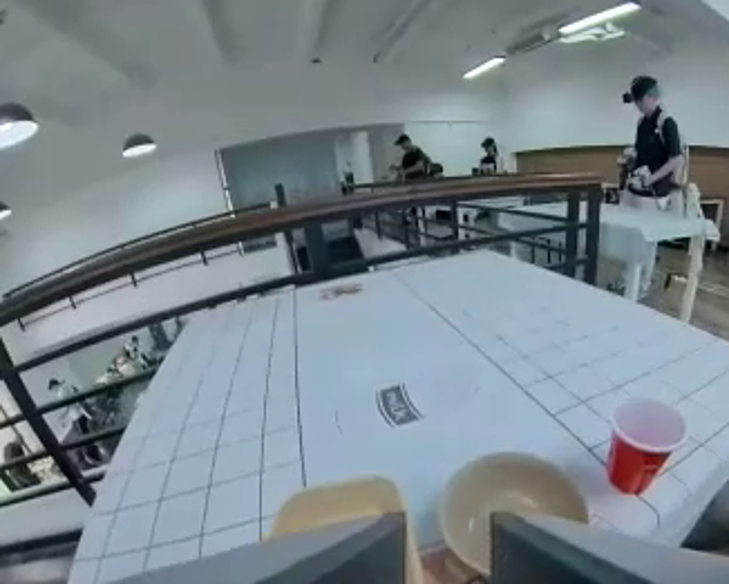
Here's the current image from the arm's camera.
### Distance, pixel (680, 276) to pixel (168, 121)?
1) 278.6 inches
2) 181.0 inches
1

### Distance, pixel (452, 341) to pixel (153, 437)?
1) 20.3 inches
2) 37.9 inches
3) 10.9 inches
1

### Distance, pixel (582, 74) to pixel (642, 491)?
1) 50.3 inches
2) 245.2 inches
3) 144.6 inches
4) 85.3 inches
2

